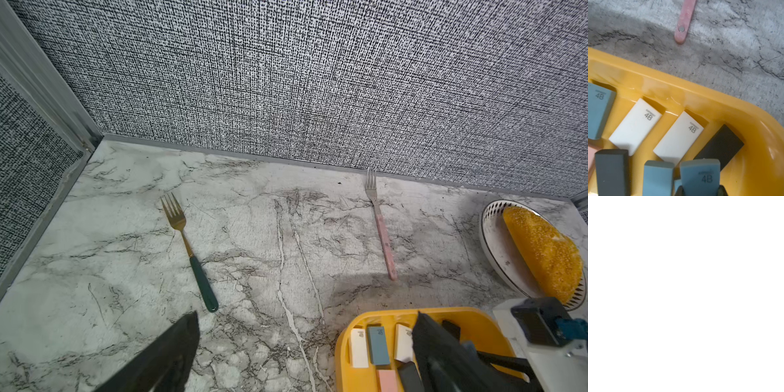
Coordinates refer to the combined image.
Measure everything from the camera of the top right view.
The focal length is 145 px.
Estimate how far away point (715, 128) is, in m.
0.14
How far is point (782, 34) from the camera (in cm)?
16.2
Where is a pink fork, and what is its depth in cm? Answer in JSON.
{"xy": [684, 20], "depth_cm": 14.9}
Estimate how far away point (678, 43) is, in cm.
15.4
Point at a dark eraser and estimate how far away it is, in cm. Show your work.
Pixel: (720, 144)
Edge pixels: (709, 141), (730, 160)
Size in pixels = √((730 − 709)² + (160 − 141)²) = 28 px
True size ≈ 2.5 cm
Depth = focal length × true size ÷ size in pixels = 145 × 2.5 ÷ 28 = 12.9 cm
